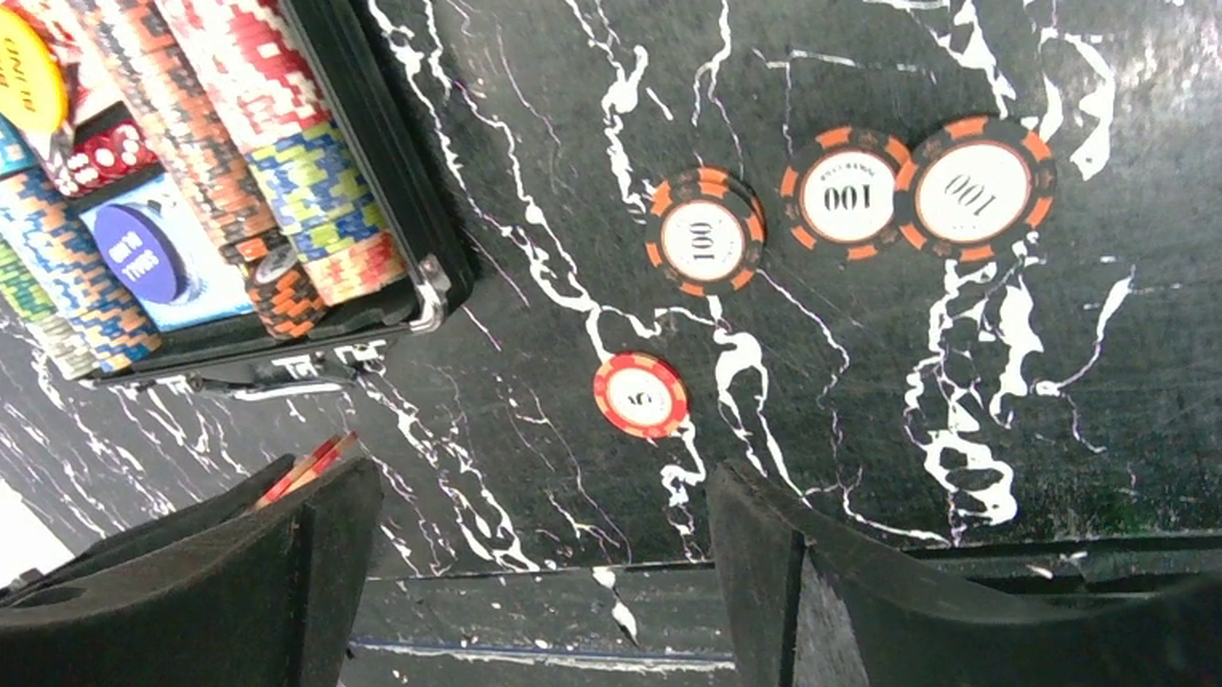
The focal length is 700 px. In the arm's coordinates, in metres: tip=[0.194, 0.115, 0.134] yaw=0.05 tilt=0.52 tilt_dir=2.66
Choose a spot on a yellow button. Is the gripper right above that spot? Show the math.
Yellow button: pixel (16, 71)
Spot straight below the gripper: (699, 263)
Error right in the picture ≈ -0.277 m
Error up in the picture ≈ 0.045 m
Picture right, in the arm's axes = (cos(yaw), sin(yaw)) = (cos(0.05), sin(0.05)) = (0.999, 0.050)
Picture up, in the arm's axes = (-sin(yaw), cos(yaw)) = (-0.050, 0.999)
Move = error right × picture right + error up × picture up = -0.277 × (0.999, 0.050) + 0.045 × (-0.050, 0.999) = (-0.279, 0.031) m
Goal = tip + move = (0.194, 0.115) + (-0.279, 0.031) = (-0.085, 0.146) m
Length of the move = √((-0.279)² + 0.031²) = 0.281 m
Lined up (within 0.02 m)? 0.281 ≥ 0.02, so no
